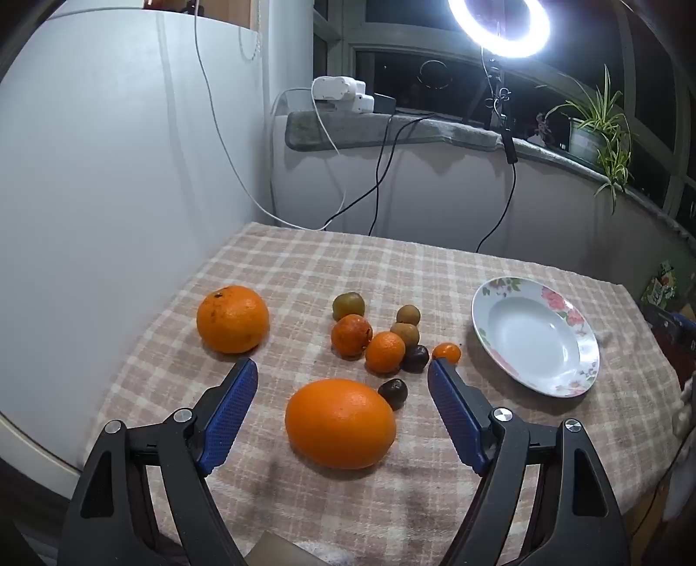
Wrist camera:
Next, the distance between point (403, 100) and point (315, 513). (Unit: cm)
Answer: 149.3 centimeters
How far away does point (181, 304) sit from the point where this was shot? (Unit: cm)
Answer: 29.8 centimeters
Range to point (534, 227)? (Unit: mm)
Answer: 487 millimeters
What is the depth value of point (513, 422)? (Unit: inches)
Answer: 2.5 inches
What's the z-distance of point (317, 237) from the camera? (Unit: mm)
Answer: 428 millimeters
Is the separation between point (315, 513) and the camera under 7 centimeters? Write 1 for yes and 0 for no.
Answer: 0
